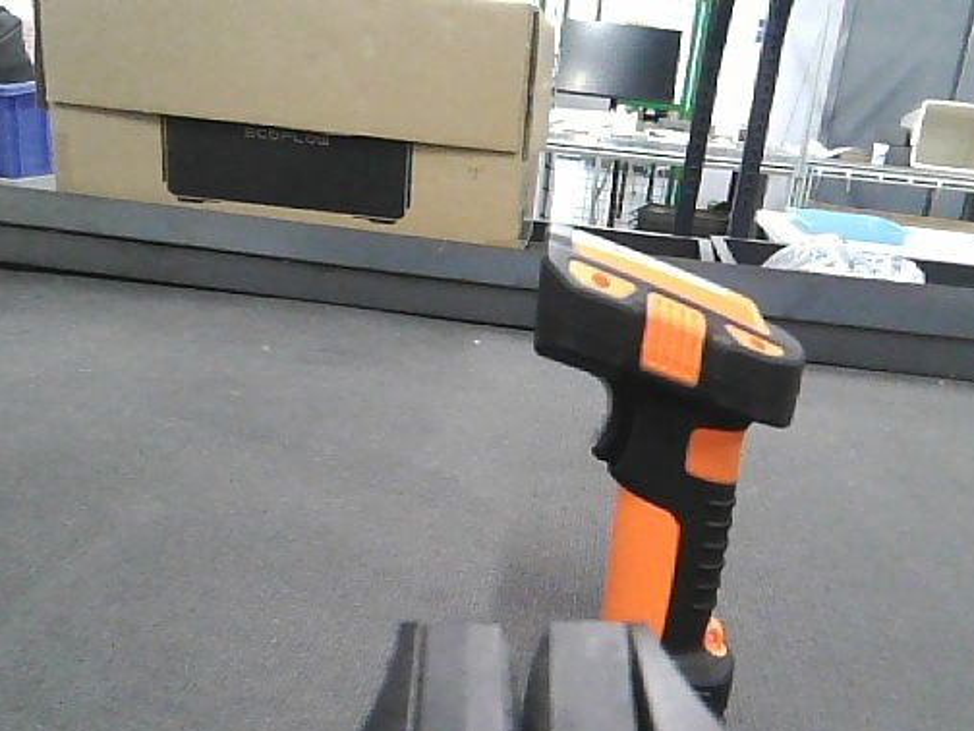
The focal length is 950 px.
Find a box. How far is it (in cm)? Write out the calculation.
Location: (418, 91)
Edges: (55, 122), (545, 122)
Size in pixels = 545 - 55 = 490 px
Real size ≈ 49.4 cm
Distance from the camera = focal length * real size / size in pixels = 950 * 49.4 / 490 = 95.8 cm
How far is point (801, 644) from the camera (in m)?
0.450
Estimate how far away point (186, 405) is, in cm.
67.4
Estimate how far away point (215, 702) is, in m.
0.371
